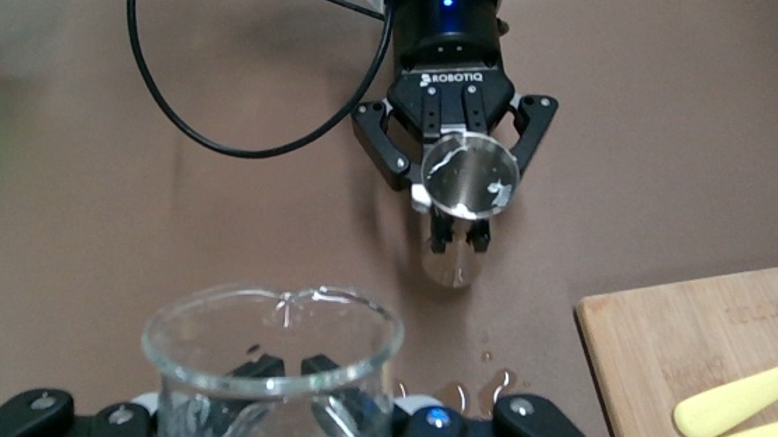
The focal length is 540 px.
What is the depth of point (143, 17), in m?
0.61
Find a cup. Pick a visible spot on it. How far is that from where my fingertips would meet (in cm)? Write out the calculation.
Where the fingertips would meet: pixel (298, 369), depth ≈ 16.4 cm
Cup: pixel (277, 404), depth ≈ 9.3 cm
Ahead = object depth - fingertip depth = 9.3 - 16.4 = -7.1 cm
Right of the fingertips ≈ 0.1 cm
Down from the fingertips ≈ -2.0 cm
Distance = √(ahead² + right² + down²) = √((-7.1)² + 0.1² + (-2.0)²) = 7.4 cm
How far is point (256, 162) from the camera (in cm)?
48.9
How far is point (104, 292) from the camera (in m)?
0.46
